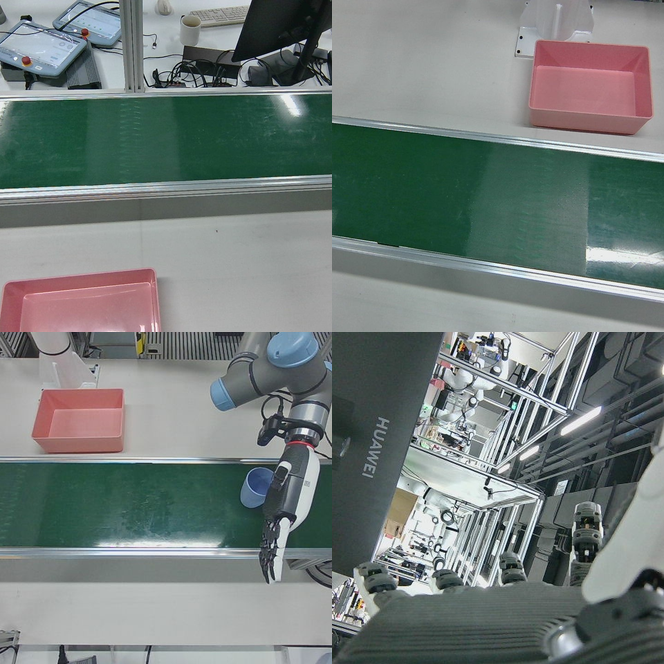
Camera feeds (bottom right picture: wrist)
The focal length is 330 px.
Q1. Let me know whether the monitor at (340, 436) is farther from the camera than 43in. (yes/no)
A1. No.

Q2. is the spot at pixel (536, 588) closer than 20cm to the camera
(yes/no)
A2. Yes.

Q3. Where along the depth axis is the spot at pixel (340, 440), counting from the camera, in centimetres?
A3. 48.9

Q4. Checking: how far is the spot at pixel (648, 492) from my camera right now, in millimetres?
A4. 84

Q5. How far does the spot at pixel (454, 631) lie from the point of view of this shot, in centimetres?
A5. 8.4

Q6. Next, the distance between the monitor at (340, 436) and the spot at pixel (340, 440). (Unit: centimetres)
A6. 0.7

